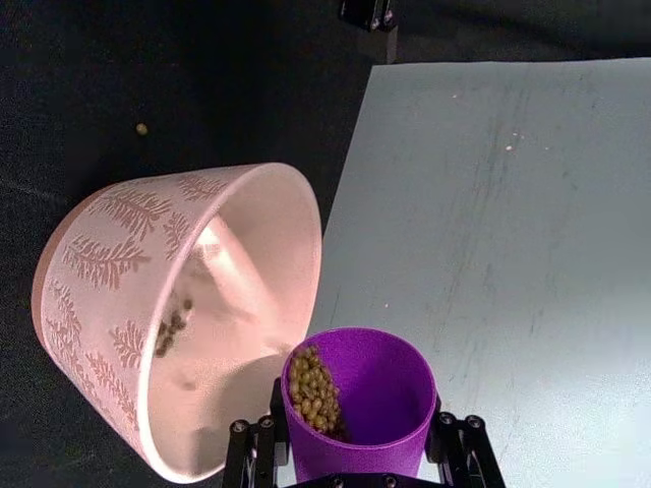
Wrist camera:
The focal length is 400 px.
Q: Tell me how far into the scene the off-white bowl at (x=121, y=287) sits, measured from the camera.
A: 12.6 centimeters
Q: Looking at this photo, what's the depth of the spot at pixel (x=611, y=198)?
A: 64.6 centimeters
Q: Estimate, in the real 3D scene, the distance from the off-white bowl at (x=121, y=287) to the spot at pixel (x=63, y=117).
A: 7.9 centimeters
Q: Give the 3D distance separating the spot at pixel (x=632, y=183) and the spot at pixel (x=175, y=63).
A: 72.4 centimeters
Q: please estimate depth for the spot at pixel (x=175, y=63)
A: 20.1 centimeters
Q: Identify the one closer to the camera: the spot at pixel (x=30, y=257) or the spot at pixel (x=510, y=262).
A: The spot at pixel (x=30, y=257)
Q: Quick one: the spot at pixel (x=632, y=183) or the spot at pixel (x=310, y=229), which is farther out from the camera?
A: The spot at pixel (x=632, y=183)
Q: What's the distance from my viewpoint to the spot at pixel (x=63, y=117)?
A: 15.5 centimeters
